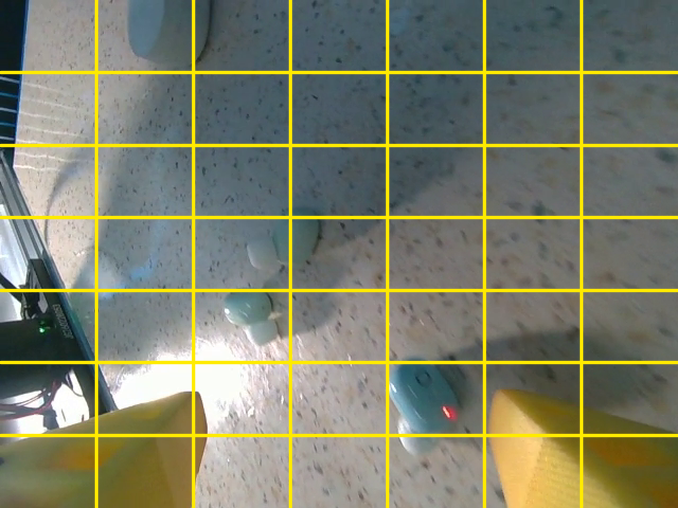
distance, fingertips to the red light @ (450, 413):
1.3 in.
